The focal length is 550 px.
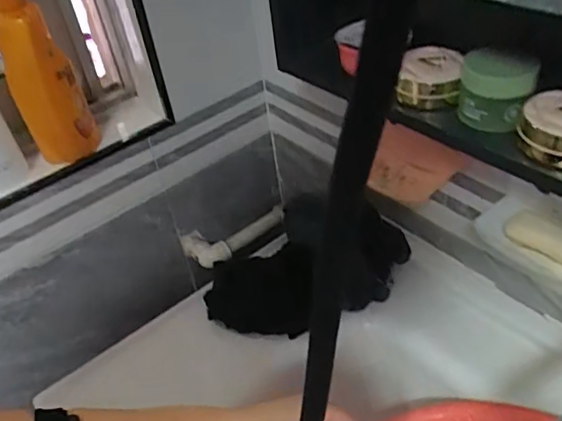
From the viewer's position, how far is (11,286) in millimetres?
774

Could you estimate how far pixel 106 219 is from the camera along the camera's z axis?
86.4 centimetres

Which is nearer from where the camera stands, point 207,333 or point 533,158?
point 533,158

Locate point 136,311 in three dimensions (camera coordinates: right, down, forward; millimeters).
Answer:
(-255, 179, 973)

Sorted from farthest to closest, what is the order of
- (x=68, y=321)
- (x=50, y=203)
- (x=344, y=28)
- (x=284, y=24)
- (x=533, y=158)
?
(x=68, y=321) > (x=50, y=203) > (x=284, y=24) > (x=344, y=28) > (x=533, y=158)

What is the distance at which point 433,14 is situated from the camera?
2.399 ft

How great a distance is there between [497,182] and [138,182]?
53.1 cm

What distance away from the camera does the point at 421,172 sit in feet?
2.29

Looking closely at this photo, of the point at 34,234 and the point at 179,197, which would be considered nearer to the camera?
the point at 34,234

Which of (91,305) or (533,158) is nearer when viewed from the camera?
(533,158)

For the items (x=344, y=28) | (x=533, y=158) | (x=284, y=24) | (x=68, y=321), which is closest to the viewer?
(x=533, y=158)

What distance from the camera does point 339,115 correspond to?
0.92 m

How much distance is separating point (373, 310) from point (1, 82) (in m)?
0.57

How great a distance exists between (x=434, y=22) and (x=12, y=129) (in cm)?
59.4

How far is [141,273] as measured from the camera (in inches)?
37.97

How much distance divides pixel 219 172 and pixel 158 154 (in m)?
0.14

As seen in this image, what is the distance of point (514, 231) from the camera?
1.874 feet

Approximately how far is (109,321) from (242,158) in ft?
1.20

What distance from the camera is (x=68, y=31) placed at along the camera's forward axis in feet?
2.74

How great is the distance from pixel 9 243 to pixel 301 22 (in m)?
0.48

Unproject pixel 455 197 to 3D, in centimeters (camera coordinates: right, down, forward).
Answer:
(21.8, -1.6, 67.8)

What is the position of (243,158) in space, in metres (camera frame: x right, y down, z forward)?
(-0.068, -0.094, 1.002)

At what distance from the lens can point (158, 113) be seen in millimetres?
944
